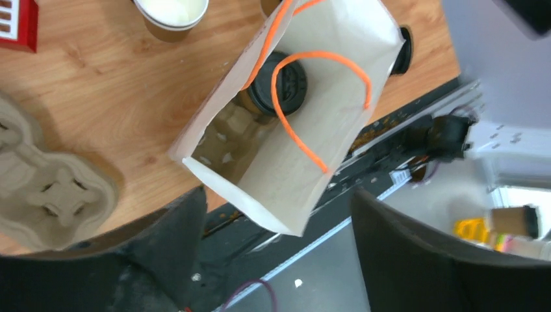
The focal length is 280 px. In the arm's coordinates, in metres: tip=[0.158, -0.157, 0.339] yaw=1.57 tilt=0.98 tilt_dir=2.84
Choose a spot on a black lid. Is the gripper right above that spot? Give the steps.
Black lid: at (292, 84)
Going straight down, the gripper lands at: (235, 182)
Error right in the image ≈ 0.109 m
Error up in the image ≈ 0.125 m
Image right, in the arm's axes = (cos(yaw), sin(yaw)) = (cos(1.57), sin(1.57)) = (0.001, 1.000)
Image up, in the arm's axes = (-sin(yaw), cos(yaw)) = (-1.000, 0.001)
Move = error right × image right + error up × image up = 0.109 × (0.001, 1.000) + 0.125 × (-1.000, 0.001) = (-0.125, 0.109) m
Goal = tip + move = (0.158, -0.157) + (-0.125, 0.109) = (0.033, -0.048) m
Length of the move = √((-0.125)² + 0.109²) = 0.166 m
Lined up (within 0.02 m)? 0.166 ≥ 0.02, so no
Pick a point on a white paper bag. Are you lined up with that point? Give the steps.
White paper bag: at (347, 27)
Going straight down, the gripper lands at: (235, 182)
Error right in the image ≈ 0.116 m
Error up in the image ≈ 0.156 m
Image right, in the arm's axes = (cos(yaw), sin(yaw)) = (cos(1.57), sin(1.57)) = (0.001, 1.000)
Image up, in the arm's axes = (-sin(yaw), cos(yaw)) = (-1.000, 0.001)
Move = error right × image right + error up × image up = 0.116 × (0.001, 1.000) + 0.156 × (-1.000, 0.001) = (-0.156, 0.116) m
Goal = tip + move = (0.158, -0.157) + (-0.156, 0.116) = (0.002, -0.041) m
Length of the move = √((-0.156)² + 0.116²) = 0.194 m
Lined up (within 0.02 m)? 0.194 ≥ 0.02, so no
